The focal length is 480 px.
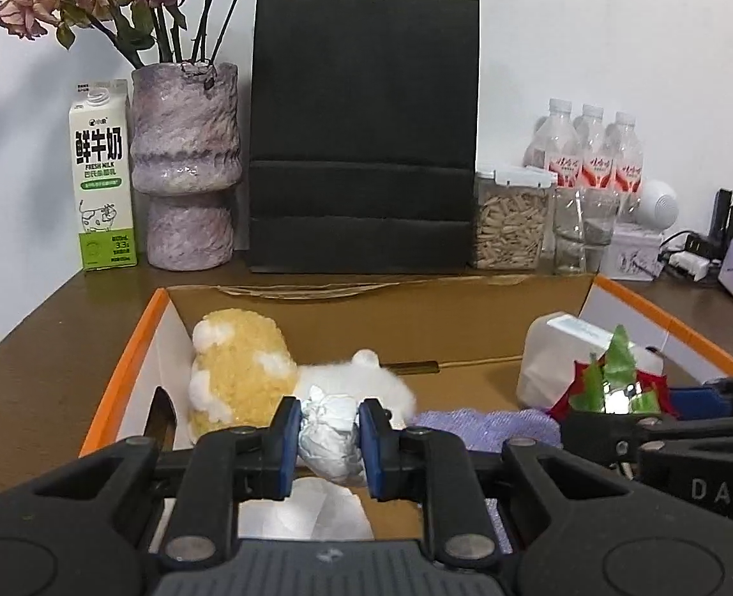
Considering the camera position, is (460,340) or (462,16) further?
(462,16)

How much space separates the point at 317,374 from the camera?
0.811 ft

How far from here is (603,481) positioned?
77 mm

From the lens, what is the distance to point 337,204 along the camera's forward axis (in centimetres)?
53.1

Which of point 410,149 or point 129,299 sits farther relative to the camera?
point 410,149

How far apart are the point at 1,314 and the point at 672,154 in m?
1.179

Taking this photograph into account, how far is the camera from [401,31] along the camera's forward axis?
1.540 ft

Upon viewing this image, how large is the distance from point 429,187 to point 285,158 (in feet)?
0.545

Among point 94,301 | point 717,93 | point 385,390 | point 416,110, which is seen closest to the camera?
point 385,390

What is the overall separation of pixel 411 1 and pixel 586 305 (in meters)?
0.370

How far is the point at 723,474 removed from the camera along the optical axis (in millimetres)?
88

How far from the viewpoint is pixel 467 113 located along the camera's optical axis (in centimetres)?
50.3

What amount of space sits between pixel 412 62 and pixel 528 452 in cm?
48.8

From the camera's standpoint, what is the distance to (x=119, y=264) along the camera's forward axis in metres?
0.539

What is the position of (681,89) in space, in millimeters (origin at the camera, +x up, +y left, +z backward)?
(349, -548, -629)

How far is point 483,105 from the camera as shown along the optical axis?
61.5 centimetres

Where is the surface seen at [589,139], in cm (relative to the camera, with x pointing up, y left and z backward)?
(22.9, -33.1, -61.9)

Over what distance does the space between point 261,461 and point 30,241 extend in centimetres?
71.9

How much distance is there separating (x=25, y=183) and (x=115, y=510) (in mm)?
720

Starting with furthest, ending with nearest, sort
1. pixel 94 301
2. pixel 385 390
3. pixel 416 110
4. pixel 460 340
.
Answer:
pixel 416 110
pixel 94 301
pixel 460 340
pixel 385 390

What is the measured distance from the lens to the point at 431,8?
0.459m

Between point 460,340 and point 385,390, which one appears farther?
point 460,340

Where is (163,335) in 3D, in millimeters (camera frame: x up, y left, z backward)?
(-22, 117, -258)
